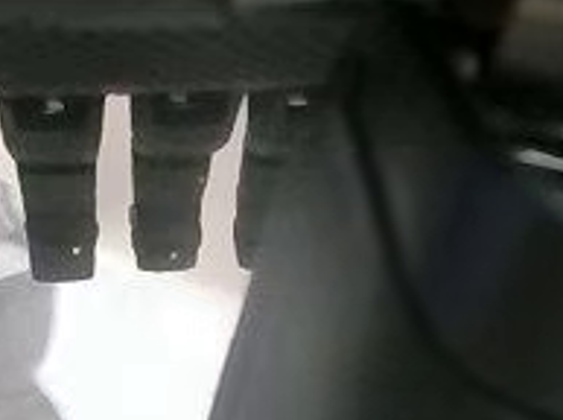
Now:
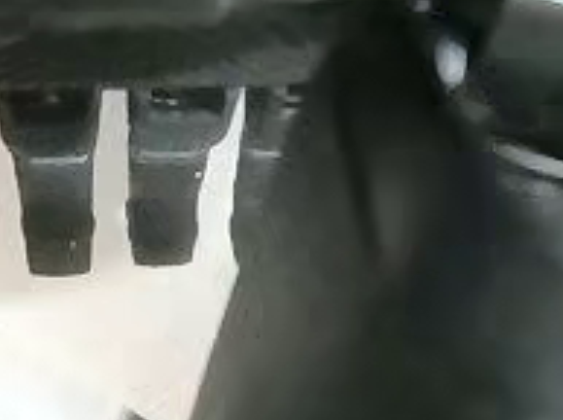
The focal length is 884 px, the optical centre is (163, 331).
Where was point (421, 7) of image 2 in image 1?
on the gripper
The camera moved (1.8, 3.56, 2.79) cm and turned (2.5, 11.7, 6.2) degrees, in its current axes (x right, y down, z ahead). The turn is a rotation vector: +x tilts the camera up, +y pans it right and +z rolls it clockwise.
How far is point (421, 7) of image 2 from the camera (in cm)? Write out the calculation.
In image 1: it moves with the camera, so can't triangulate
Estimated depth ~ 5.7 cm
